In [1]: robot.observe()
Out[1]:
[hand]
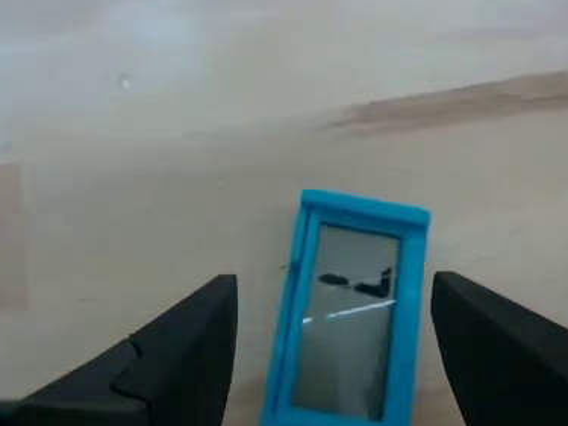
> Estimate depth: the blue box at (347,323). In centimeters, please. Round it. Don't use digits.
fourteen centimetres
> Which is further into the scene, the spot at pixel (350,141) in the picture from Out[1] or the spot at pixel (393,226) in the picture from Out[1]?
the spot at pixel (350,141) in the picture from Out[1]
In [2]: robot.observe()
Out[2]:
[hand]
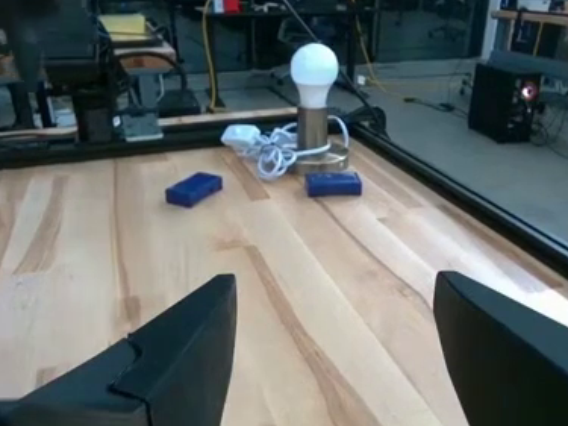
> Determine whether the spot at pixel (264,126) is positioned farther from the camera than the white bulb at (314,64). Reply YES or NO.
YES
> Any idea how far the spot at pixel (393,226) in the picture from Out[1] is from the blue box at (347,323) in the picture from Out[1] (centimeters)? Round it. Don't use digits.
three centimetres
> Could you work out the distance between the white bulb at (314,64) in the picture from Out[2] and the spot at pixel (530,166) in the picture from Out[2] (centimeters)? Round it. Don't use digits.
two hundred seventy-four centimetres
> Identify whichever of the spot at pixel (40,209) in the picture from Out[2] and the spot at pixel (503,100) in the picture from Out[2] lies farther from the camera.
the spot at pixel (503,100) in the picture from Out[2]
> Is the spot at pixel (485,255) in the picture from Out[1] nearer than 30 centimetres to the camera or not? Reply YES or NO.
YES
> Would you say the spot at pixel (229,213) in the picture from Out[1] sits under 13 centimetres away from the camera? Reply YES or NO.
NO
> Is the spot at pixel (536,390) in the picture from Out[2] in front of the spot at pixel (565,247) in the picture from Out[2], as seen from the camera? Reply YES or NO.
YES
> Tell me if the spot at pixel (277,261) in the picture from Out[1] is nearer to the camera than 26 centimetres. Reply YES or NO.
YES
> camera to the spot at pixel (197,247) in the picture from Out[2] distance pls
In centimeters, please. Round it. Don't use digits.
forty-six centimetres
